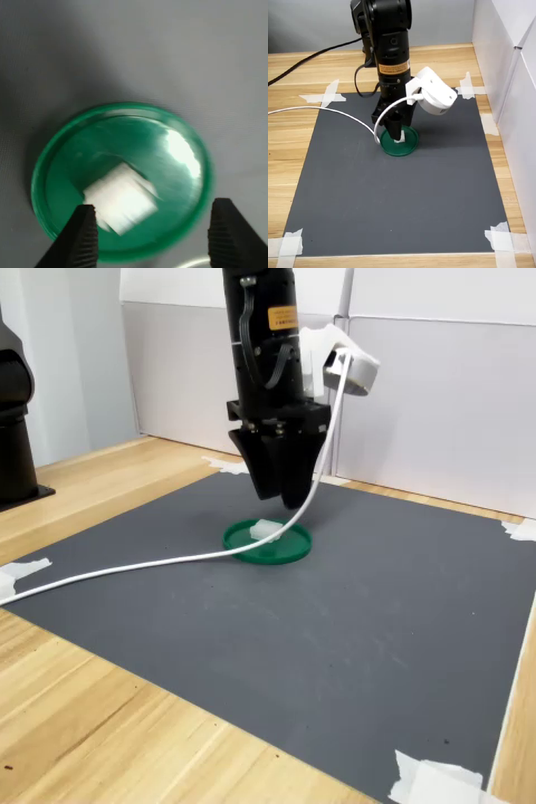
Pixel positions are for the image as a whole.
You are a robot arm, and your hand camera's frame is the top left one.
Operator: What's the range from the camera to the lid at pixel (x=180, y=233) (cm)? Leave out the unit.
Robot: 18.7
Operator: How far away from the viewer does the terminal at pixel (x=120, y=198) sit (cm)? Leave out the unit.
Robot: 17.3
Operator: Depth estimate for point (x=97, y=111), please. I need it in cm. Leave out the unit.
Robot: 15.5
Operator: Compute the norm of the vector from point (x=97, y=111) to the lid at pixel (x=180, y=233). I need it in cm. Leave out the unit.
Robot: 8.4
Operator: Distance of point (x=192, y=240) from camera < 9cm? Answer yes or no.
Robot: No
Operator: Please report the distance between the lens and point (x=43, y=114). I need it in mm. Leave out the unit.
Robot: 155
